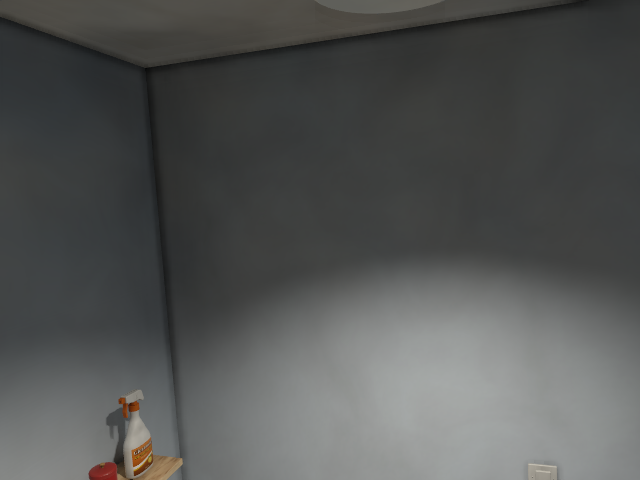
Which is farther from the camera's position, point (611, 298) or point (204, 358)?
point (204, 358)

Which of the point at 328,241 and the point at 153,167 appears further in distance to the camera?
the point at 153,167

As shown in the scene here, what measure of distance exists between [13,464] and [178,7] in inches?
49.92

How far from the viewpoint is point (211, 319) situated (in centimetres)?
188.4

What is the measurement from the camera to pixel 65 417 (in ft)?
4.745

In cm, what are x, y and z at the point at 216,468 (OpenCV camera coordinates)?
(-41.1, 90.8, 195.2)

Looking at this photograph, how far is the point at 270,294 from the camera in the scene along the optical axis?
70.84 inches

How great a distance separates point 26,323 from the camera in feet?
4.359

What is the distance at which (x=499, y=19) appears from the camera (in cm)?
147.8

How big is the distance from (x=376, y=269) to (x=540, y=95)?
0.737 m

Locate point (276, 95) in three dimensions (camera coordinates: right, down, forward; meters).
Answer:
(-0.151, -0.503, 1.709)

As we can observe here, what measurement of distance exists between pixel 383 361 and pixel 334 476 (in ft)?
1.605

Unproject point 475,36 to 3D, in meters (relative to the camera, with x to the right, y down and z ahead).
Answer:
(0.476, -0.622, 1.503)

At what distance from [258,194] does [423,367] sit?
0.833m

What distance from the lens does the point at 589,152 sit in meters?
1.448

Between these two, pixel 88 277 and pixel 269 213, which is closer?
pixel 88 277

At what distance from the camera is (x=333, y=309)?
173.5cm

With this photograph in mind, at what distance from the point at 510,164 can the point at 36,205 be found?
139.1 cm

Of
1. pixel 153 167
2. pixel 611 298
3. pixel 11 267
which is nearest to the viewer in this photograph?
pixel 11 267

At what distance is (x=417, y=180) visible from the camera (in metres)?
1.601

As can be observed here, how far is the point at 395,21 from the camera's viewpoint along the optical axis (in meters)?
1.490

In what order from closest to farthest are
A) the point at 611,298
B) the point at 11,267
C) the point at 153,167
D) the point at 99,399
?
the point at 11,267 → the point at 611,298 → the point at 99,399 → the point at 153,167

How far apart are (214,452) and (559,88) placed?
1.782m
